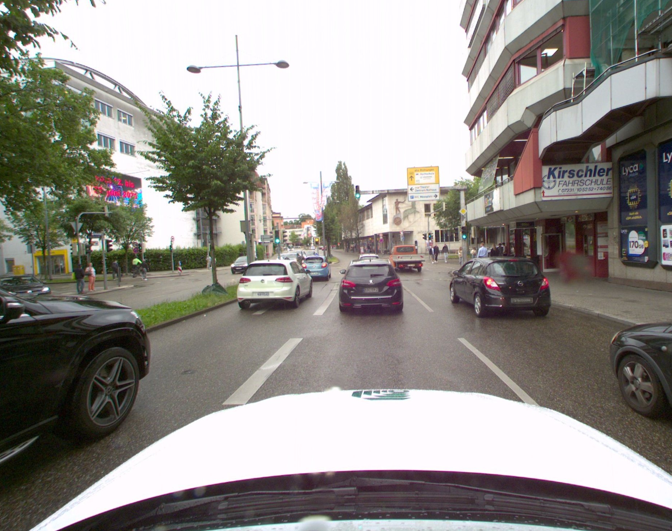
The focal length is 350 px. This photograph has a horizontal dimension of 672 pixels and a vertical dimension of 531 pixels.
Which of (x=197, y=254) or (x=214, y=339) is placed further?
(x=197, y=254)

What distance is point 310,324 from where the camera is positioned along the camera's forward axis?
820cm

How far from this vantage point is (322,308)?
34.1 ft

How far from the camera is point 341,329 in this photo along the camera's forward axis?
897 centimetres

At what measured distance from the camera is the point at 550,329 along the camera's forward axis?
6707 millimetres

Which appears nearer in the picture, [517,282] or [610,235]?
[517,282]

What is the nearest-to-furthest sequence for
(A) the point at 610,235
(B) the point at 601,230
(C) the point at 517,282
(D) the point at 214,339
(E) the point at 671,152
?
(D) the point at 214,339 → (C) the point at 517,282 → (E) the point at 671,152 → (A) the point at 610,235 → (B) the point at 601,230

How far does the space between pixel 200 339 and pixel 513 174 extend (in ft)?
43.9

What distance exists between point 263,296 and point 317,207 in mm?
36215

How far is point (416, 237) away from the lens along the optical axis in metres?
54.8

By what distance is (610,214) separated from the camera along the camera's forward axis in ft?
39.7

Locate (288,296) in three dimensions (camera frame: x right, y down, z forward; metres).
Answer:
(-1.33, 0.89, 10.42)

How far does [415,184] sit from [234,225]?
60303 mm

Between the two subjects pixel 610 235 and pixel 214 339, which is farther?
pixel 610 235

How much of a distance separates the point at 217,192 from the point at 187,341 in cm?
707

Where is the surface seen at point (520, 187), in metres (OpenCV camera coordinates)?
(7.53, -3.13, 13.51)

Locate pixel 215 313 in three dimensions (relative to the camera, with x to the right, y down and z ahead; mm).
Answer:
(-3296, 1312, 10298)

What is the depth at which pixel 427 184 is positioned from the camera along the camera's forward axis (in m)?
22.2

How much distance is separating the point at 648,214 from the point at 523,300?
647 cm

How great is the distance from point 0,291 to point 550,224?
20.9 meters

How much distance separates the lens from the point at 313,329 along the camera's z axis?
7.55 m

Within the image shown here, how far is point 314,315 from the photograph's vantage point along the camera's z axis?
9.18m

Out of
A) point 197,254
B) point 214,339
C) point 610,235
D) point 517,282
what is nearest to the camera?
point 214,339
